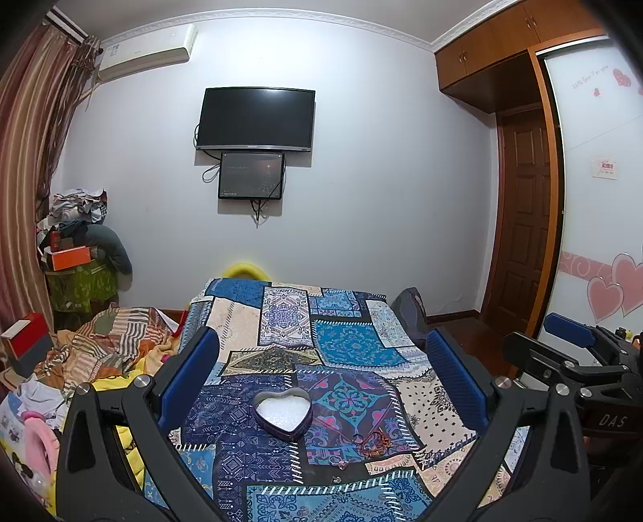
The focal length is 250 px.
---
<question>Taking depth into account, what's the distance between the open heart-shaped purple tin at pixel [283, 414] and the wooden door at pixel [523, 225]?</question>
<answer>2.17 m</answer>
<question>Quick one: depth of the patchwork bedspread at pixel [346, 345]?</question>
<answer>0.74 m</answer>
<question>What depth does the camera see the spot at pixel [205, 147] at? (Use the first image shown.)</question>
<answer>1.29 m</answer>
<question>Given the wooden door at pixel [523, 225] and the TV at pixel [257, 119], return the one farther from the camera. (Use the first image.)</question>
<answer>the wooden door</answer>
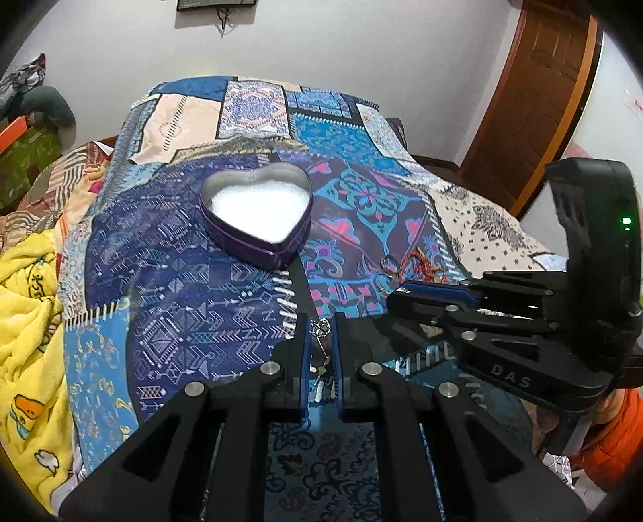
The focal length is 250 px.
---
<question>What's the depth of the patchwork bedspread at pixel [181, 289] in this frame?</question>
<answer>0.16 m</answer>
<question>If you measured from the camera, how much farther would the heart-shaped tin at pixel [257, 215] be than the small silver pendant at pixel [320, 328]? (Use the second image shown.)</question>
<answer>0.03 m</answer>
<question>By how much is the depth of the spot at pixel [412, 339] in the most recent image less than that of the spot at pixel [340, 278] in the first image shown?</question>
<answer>1.55 m</answer>
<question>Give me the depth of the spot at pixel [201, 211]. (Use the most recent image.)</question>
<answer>0.18 m</answer>
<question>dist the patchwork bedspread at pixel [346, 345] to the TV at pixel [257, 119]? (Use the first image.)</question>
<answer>1.37 m</answer>
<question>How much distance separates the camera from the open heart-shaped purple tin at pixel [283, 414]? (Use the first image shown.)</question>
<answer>0.35 m</answer>
